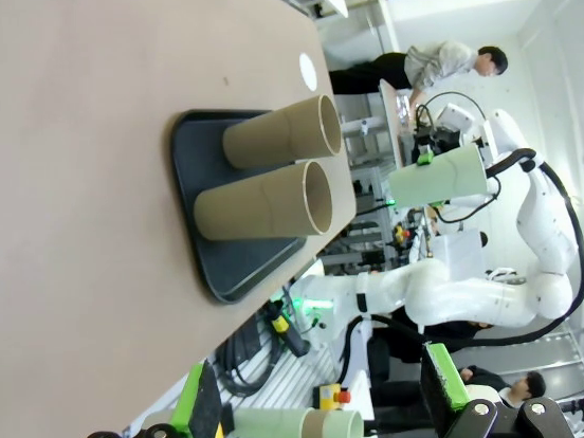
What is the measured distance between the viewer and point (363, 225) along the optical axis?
8.801 ft

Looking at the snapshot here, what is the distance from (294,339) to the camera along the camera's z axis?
2.920ft

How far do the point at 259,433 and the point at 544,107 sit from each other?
476.1 centimetres

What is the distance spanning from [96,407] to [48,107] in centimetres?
28.3

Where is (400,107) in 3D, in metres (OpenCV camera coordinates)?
(0.698, -0.722, 2.354)

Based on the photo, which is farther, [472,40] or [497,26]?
[472,40]

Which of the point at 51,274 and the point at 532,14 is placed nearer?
the point at 51,274

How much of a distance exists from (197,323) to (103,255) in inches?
6.19

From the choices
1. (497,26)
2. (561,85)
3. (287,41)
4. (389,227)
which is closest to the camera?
(287,41)

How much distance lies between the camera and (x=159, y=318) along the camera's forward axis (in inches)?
15.62

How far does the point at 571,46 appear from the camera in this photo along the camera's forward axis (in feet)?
9.261

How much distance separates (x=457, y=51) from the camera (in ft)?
7.309

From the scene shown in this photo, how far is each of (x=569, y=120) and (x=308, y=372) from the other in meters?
3.952

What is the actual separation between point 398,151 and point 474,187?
5.414 ft

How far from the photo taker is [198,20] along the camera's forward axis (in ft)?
1.721

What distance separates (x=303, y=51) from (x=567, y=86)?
12.271 ft

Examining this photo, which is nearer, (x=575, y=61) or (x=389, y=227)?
(x=389, y=227)

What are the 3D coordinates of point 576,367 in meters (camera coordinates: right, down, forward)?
(2.880, 1.516, 2.941)

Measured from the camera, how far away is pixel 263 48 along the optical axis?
0.715m

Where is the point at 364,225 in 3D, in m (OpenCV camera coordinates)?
(0.506, 0.048, 2.665)

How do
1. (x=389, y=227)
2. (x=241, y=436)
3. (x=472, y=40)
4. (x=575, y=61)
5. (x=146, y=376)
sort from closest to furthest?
(x=146, y=376) < (x=241, y=436) < (x=389, y=227) < (x=575, y=61) < (x=472, y=40)

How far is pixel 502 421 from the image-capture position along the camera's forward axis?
0.082 meters

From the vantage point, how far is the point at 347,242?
2.772m
